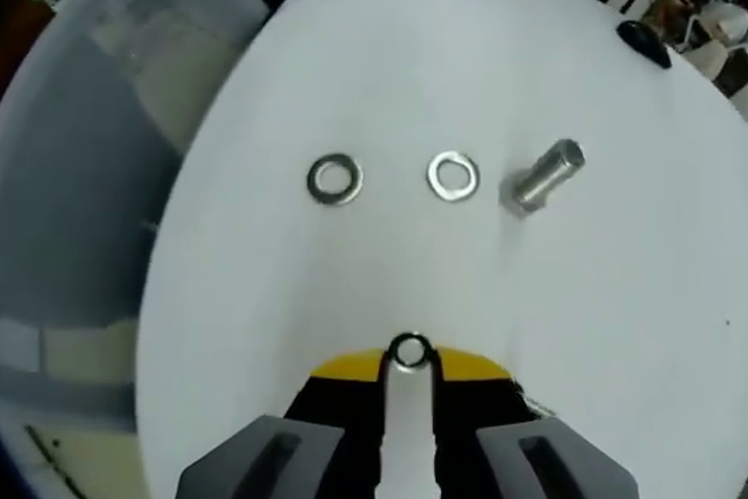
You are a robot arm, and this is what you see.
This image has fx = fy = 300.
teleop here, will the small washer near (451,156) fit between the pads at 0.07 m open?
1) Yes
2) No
1
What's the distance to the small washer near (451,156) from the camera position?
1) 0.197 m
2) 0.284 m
1
